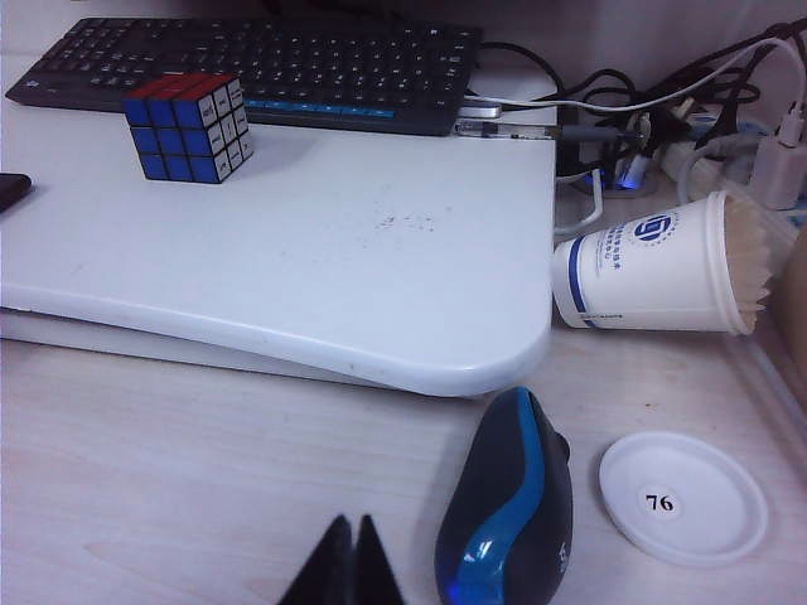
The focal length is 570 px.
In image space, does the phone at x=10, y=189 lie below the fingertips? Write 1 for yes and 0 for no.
0
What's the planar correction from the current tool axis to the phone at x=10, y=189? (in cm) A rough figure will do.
left by 26 and down by 6
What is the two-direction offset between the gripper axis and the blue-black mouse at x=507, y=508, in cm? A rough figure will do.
right by 4 and down by 8
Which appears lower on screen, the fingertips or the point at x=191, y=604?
the point at x=191, y=604
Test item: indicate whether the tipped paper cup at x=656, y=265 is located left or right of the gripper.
right
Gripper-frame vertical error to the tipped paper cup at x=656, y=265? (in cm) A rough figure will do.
down by 6
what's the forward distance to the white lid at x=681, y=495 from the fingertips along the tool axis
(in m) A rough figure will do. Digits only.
0.12
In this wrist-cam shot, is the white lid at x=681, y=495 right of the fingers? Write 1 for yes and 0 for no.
1
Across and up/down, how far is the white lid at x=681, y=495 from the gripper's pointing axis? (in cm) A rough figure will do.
right by 13 and down by 13
